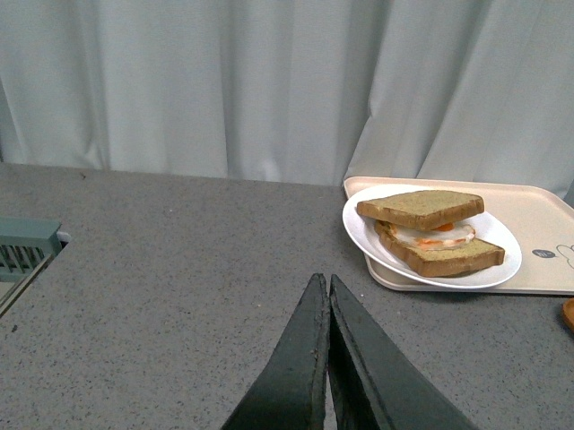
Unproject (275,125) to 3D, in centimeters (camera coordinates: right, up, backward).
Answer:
(-1.8, 15.2, -57.7)

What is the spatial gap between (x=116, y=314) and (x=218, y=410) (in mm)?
154

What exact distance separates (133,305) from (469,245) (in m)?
0.399

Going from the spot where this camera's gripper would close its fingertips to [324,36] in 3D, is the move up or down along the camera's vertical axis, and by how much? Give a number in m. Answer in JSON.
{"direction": "up", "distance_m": 0.275}

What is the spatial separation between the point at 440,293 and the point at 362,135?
0.899 ft

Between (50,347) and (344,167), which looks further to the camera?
(344,167)

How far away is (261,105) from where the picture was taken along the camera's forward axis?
1.834 feet

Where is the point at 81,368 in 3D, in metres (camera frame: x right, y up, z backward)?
(-0.183, -0.132, -0.316)

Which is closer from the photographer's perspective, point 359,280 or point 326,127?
point 359,280

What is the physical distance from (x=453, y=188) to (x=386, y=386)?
650mm

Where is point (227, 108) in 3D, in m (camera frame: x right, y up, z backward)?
(-0.096, 0.179, -0.573)

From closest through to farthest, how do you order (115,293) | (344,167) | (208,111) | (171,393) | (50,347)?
(171,393) < (50,347) < (115,293) < (208,111) < (344,167)

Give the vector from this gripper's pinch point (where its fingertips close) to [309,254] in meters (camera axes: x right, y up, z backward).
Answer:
(0.020, -0.027, -0.368)

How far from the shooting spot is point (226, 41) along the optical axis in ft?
1.695

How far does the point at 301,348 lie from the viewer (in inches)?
2.73

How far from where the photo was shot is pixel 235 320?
1.221 ft

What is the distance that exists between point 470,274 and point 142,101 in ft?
1.740

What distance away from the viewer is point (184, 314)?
374 millimetres

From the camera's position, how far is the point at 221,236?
19.31 inches

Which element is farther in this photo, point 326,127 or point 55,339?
point 326,127

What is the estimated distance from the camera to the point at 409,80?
52.9cm

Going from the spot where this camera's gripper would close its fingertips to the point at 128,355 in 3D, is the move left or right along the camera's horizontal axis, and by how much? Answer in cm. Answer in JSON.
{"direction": "left", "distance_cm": 15.7}

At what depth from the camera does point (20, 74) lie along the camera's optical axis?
0.540m

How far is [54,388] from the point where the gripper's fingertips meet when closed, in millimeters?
311

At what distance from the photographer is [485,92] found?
54.3 centimetres

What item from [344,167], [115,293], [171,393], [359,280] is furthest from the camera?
[344,167]

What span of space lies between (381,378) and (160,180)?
0.600 meters
